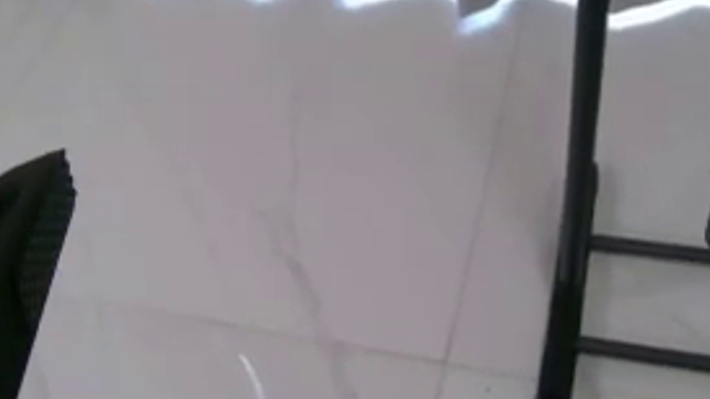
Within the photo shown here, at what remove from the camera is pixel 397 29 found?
50.40 inches

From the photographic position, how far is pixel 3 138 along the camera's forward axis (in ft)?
4.076

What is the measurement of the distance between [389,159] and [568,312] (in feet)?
1.082

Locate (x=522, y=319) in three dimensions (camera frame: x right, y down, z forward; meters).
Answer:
(0.189, 0.137, 0.967)

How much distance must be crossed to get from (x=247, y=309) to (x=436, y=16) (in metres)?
0.554

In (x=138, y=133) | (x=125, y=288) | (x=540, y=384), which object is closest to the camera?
(x=540, y=384)

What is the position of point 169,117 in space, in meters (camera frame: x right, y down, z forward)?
(-0.271, -0.119, 1.229)

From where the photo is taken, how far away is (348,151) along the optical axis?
115.1 cm

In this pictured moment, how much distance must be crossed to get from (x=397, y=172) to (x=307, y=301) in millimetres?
223

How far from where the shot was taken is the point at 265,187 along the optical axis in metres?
1.129

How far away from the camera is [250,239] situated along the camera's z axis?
1.076 meters

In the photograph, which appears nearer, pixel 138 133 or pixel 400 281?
pixel 400 281

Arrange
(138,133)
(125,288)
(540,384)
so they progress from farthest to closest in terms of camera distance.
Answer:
(138,133) > (125,288) > (540,384)

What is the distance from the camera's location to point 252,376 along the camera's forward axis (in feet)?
3.143

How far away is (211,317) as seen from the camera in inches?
39.87

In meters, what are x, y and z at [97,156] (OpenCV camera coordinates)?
(-0.369, -0.061, 1.198)

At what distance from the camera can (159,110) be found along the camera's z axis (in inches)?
48.75

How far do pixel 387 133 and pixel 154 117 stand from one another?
0.347m

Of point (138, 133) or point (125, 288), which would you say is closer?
point (125, 288)

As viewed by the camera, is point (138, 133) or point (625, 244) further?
point (138, 133)

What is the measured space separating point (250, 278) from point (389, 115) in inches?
12.33

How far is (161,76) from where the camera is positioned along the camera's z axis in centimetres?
128.5

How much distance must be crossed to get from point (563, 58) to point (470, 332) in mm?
451
